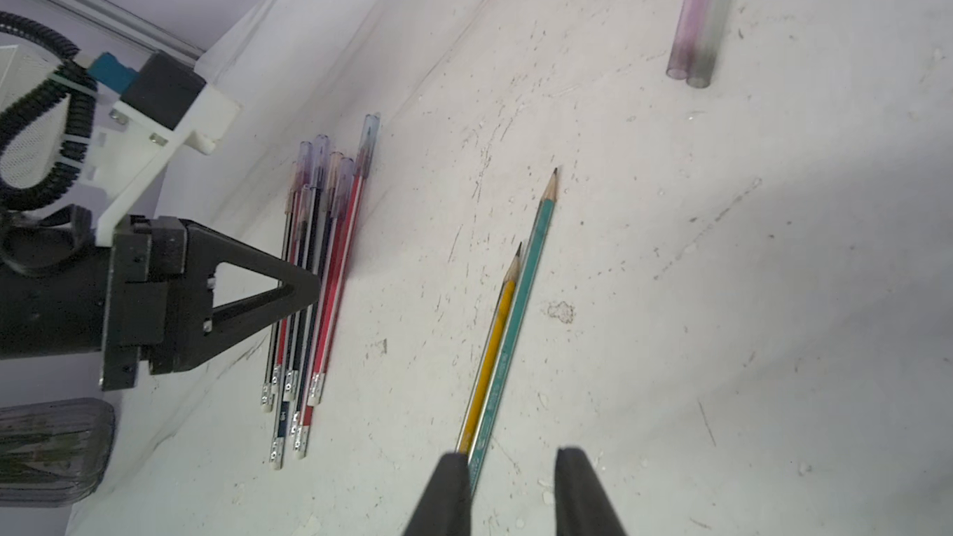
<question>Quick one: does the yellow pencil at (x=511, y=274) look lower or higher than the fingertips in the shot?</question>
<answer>higher</answer>
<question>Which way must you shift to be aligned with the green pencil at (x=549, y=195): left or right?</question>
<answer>right</answer>
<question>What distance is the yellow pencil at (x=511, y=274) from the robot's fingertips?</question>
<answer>14.6 cm</answer>
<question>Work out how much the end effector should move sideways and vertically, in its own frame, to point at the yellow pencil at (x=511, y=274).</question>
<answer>0.1 cm to the right and 4.8 cm down</answer>
